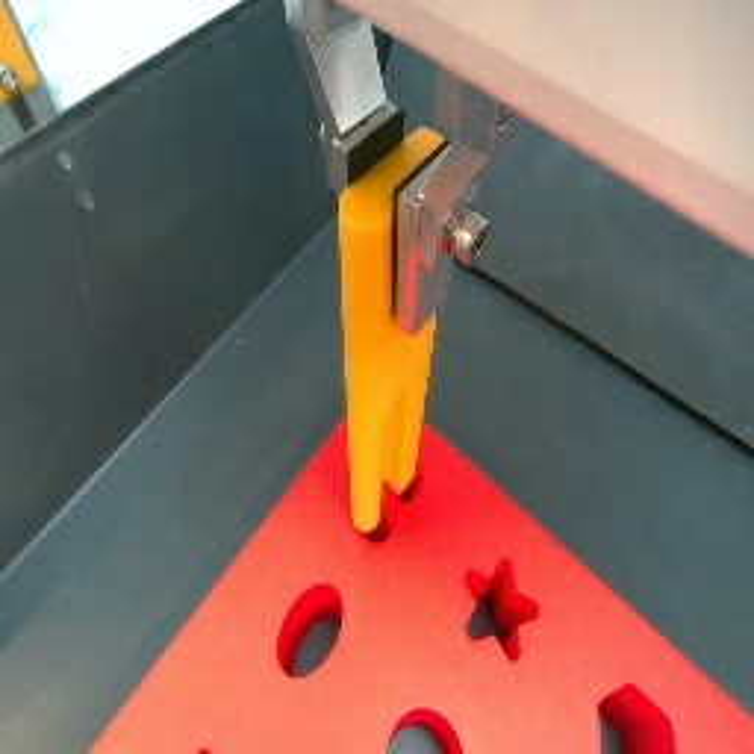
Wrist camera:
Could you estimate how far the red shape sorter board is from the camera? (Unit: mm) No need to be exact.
approximately 219 millimetres
